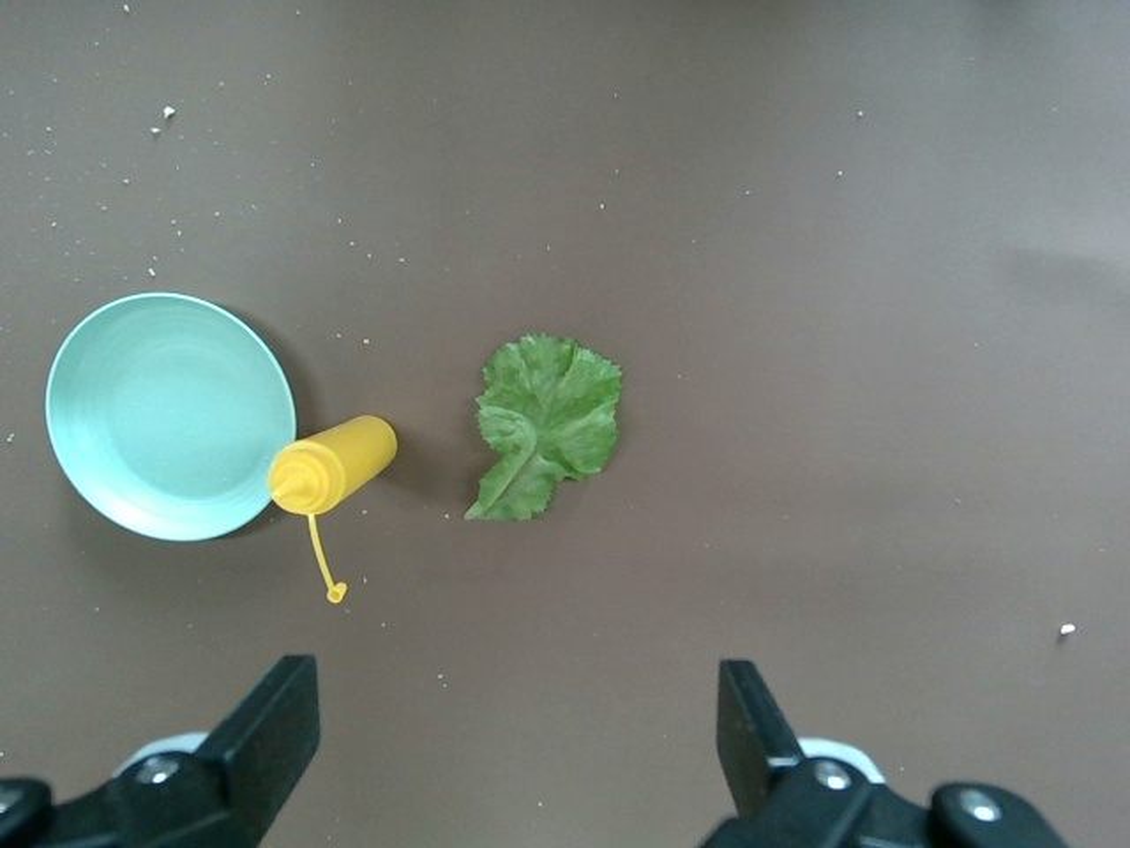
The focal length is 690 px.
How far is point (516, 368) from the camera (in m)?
0.544
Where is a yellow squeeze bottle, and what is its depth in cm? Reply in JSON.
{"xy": [320, 469], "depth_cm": 41.2}
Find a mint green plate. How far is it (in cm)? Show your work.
Pixel: (170, 405)
Edge pixels: (124, 525), (212, 305)
Size in the image = sqrt((212 - 124)^2 + (525 - 305)^2) = 237 px
True size: about 19.5 cm
Depth = focal length * true size / size in the image = 690 * 19.5 / 237 = 56.8 cm
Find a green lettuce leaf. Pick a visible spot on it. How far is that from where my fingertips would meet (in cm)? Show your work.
Where the fingertips would meet: at (524, 676), depth: about 16.4 cm
Green lettuce leaf: at (548, 405), depth: about 54.7 cm
Ahead = object depth - fingertip depth = 54.7 - 16.4 = 38.3 cm
Right of the fingertips: about -0.6 cm
Down from the fingertips: about -7.7 cm
Straight-line distance = sqrt(ahead^2 + right^2 + down^2) = sqrt(38.3^2 + (-0.6)^2 + (-7.7)^2) = 39.1 cm
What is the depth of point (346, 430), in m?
0.485
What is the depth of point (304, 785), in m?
0.615
